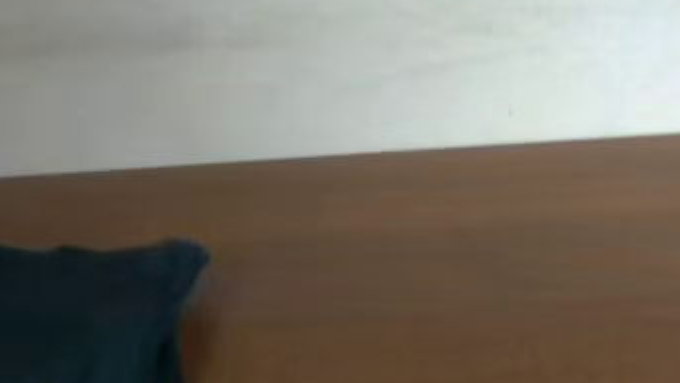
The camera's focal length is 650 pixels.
Query: What's nearer the camera in this picture, the surface at x=126, y=380 or the surface at x=487, y=244? Tell me briefly.
Result: That's the surface at x=126, y=380.
Query: Which object, the surface at x=270, y=304 or the surface at x=70, y=32, has more distance to the camera? Tell me briefly.
Result: The surface at x=70, y=32 is more distant.
Query: What's farther from the viewpoint: the surface at x=140, y=74 or the surface at x=377, y=378? Tell me briefly.
Result: the surface at x=140, y=74
